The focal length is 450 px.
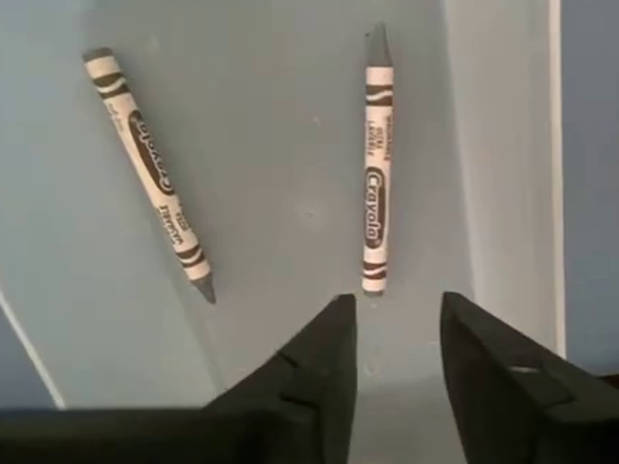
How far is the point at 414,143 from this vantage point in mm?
152

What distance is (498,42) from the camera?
139mm

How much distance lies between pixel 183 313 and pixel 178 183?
0.177ft

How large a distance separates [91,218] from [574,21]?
0.178 m

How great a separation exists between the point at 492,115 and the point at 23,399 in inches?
8.91

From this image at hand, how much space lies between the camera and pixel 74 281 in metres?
0.185

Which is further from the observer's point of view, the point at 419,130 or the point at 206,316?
the point at 206,316

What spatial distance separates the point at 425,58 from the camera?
142 millimetres

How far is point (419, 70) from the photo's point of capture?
0.471 feet

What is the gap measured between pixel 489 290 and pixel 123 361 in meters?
0.153

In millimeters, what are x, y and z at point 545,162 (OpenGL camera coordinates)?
(83, 24, -152)

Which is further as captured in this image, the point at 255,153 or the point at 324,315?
the point at 255,153

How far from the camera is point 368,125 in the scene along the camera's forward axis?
0.144 metres

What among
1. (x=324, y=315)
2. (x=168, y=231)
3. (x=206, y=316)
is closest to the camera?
(x=324, y=315)

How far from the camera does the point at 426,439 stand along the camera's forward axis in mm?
202

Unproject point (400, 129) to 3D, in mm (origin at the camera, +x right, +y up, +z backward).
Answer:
(31, 34, -151)

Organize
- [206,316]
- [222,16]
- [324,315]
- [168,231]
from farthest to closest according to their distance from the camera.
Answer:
1. [206,316]
2. [168,231]
3. [222,16]
4. [324,315]

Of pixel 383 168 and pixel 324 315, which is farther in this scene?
pixel 383 168

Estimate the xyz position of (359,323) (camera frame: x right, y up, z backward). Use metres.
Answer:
(0.020, -0.037, -0.181)

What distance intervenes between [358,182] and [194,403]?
0.123 m

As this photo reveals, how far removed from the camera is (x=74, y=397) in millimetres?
208

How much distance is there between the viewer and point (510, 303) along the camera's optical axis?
173 millimetres

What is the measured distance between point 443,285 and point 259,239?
2.86 inches
